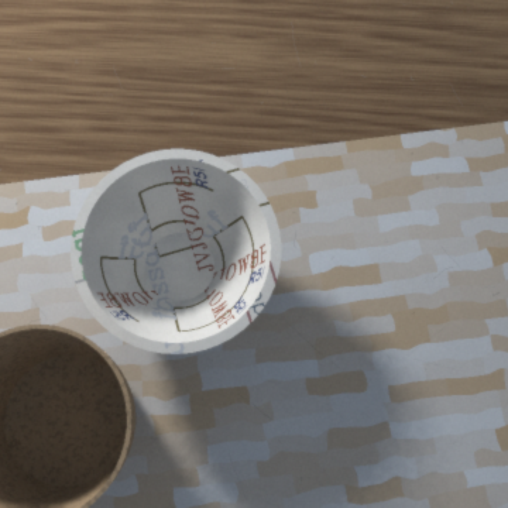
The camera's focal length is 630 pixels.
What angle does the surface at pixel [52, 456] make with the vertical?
90°
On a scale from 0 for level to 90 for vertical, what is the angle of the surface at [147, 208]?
55°
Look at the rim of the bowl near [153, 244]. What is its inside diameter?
8.8 centimetres
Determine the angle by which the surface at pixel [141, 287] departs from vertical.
39°
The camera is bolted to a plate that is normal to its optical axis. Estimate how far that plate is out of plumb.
76°
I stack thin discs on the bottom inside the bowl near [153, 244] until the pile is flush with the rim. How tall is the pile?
4.1 centimetres
